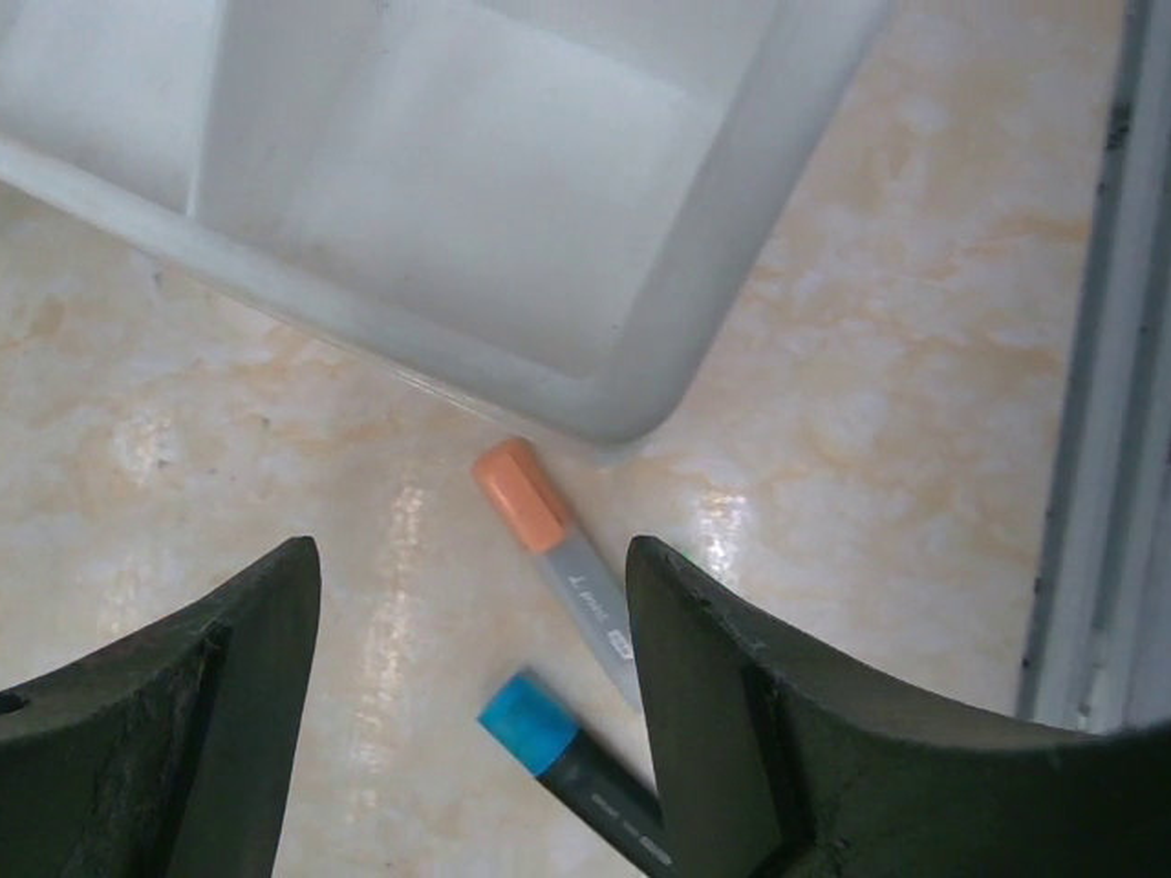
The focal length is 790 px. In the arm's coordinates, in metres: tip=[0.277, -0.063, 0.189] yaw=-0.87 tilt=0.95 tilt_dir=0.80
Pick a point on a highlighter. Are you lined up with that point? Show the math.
Highlighter: at (511, 476)
Spot straight below the gripper: (536, 527)
Gap right in the image ≈ -0.010 m
Gap up in the image ≈ 0.020 m
Image right, in the arm's axes = (cos(yaw), sin(yaw)) = (cos(-0.87), sin(-0.87)) = (0.645, -0.764)
Image up, in the arm's axes = (-sin(yaw), cos(yaw)) = (0.764, 0.645)
Move = gap right × image right + gap up × image up = -0.010 × (0.645, -0.764) + 0.020 × (0.764, 0.645) = (0.009, 0.021) m
Target = tip + move = (0.277, -0.063) + (0.009, 0.021) = (0.286, -0.042) m
Distance to move = √(0.009² + 0.021²) = 0.023 m
Lined up (within 0.02 m)? 0.023 ≥ 0.02, so no
